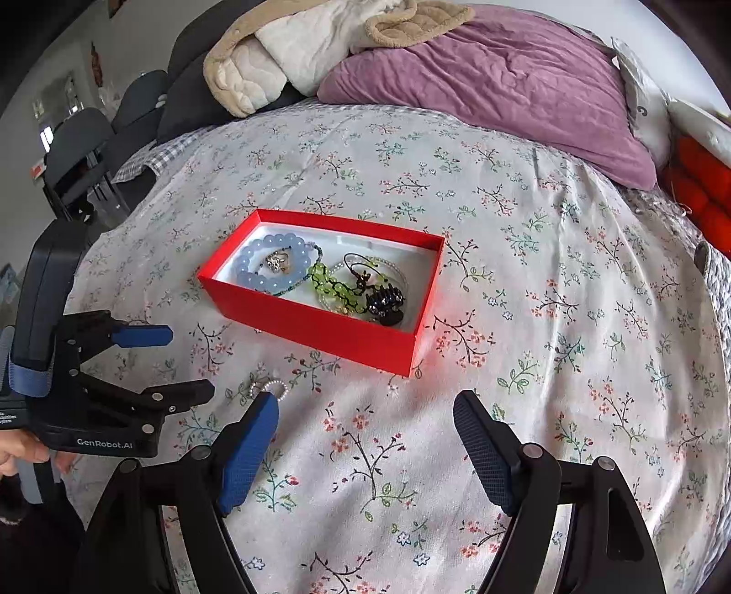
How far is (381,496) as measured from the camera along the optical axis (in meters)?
0.151

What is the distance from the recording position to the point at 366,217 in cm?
29.1

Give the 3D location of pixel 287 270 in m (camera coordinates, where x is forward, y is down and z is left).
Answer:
(0.216, -0.041, 0.063)

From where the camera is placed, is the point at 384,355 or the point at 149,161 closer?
the point at 384,355

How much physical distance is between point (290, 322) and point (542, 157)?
0.439 meters

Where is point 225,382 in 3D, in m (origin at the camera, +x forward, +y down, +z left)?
(0.203, 0.049, 0.113)

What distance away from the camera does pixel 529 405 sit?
0.178 metres

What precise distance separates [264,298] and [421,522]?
0.583ft

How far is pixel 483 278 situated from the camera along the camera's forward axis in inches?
9.52

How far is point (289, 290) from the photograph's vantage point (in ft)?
0.647

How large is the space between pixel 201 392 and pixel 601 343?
13.05 inches

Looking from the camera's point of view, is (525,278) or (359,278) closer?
(359,278)

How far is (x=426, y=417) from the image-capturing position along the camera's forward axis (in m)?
0.175

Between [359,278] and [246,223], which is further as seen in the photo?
[246,223]

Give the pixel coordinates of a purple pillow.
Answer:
(494, 87)

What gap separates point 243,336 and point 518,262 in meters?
0.268

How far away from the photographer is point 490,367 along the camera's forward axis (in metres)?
0.197

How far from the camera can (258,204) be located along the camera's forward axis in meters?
0.325
